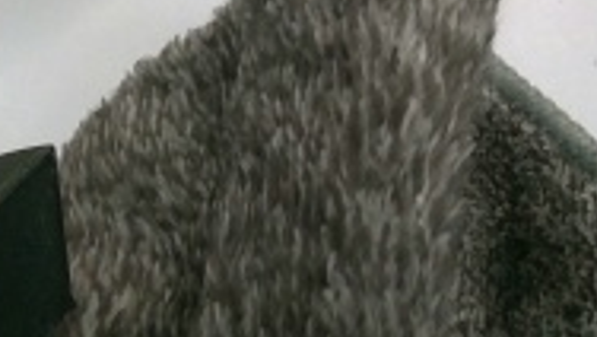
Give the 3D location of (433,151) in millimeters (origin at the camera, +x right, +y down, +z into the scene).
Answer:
(17, -2, 89)

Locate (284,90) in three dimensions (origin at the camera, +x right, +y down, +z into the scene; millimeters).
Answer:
(-2, -12, 105)

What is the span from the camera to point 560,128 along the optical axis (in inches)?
5.02

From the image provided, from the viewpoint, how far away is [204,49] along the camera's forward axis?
0.135m

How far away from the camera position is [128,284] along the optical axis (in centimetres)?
11.6

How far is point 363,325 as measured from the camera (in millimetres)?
81

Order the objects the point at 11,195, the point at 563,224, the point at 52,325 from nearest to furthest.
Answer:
the point at 11,195 < the point at 52,325 < the point at 563,224

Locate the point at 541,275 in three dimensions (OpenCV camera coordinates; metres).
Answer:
(0.045, 0.020, 0.128)

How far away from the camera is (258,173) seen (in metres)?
0.103

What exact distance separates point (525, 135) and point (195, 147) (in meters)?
0.063

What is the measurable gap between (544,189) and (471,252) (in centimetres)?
2.2

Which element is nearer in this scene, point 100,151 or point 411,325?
point 411,325

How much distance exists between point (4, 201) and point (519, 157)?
0.094m

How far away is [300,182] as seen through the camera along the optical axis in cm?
9.3

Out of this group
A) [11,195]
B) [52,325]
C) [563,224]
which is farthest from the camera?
[563,224]

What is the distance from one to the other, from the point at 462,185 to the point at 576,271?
0.142 ft

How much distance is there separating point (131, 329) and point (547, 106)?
0.085m

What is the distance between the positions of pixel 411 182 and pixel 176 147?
57mm

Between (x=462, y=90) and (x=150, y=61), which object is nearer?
(x=462, y=90)

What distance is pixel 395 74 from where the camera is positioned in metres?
0.092

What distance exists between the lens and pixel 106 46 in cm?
18.7

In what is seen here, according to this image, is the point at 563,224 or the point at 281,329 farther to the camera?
the point at 563,224

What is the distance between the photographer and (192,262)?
116mm
